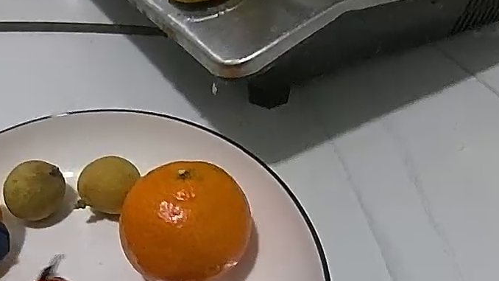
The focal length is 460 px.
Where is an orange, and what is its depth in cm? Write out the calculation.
Pixel: (185, 220)
Edges: (120, 224), (252, 224)
Apparent span = 252 - 120 = 132 px
Physical span ≈ 4.4 cm
Distance = focal length × physical span / apparent span = 460 × 4.4 / 132 = 15.3 cm
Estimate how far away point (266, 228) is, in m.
0.161
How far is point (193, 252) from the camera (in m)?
0.143
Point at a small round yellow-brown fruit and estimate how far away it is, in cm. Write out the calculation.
Pixel: (104, 184)
Edges: (91, 208), (120, 157)
Apparent span = √((120 - 91)² + (208 - 157)²) = 59 px
Physical span ≈ 2.4 cm
Distance = focal length × physical span / apparent span = 460 × 2.4 / 59 = 18.7 cm
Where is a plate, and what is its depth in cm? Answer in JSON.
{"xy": [283, 267], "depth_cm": 15.2}
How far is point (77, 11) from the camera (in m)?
0.351
